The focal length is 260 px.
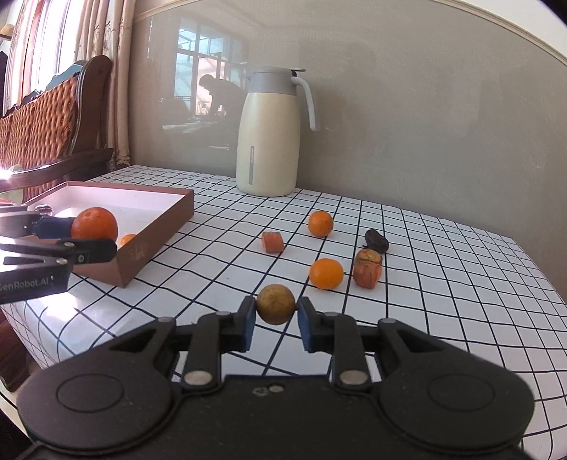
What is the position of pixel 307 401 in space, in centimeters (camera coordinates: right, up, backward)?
(0.7, -3.5, -5.0)

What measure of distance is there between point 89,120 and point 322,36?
73.8 centimetres

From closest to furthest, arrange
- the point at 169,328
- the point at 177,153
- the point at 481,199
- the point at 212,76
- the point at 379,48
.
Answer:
the point at 169,328
the point at 379,48
the point at 481,199
the point at 212,76
the point at 177,153

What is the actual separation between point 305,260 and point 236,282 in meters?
0.10

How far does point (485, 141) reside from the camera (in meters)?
0.44

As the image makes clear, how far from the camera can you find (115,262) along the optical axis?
0.24 m

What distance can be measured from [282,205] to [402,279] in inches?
10.99

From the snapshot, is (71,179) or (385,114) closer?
(385,114)

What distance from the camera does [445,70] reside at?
1.353ft

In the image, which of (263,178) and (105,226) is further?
(263,178)

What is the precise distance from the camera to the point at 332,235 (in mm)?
409

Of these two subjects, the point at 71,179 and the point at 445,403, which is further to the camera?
the point at 71,179

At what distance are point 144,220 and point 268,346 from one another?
31.0cm

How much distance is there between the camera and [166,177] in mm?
639

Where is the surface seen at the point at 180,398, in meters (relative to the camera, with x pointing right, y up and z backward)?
(-0.022, -0.036, -0.048)

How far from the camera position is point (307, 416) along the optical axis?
4.5 cm

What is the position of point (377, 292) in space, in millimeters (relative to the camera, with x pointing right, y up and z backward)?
(116, -61, -286)

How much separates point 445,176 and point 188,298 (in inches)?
23.14

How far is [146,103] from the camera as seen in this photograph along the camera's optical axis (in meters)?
0.70

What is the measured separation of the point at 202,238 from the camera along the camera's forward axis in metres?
0.37

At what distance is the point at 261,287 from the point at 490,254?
44.9cm

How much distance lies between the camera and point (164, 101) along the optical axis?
0.68 metres

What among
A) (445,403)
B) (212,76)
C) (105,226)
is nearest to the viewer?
(445,403)
